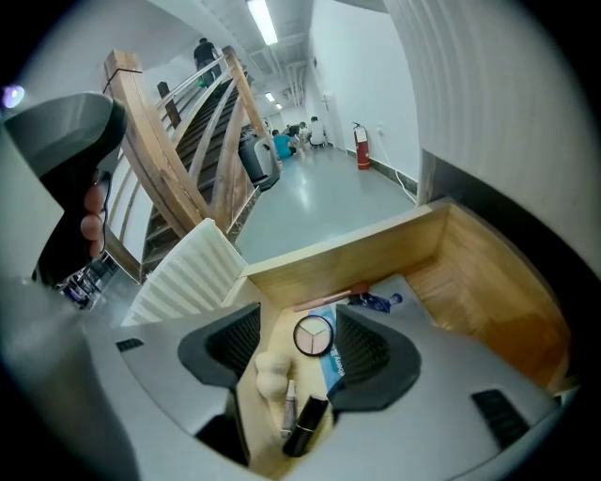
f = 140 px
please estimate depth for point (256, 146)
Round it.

157 cm.

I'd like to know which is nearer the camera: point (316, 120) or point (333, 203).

Point (333, 203).

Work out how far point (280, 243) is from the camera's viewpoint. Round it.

94 cm.

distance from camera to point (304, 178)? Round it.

180 cm.

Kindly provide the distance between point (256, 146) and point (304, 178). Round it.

75 cm.

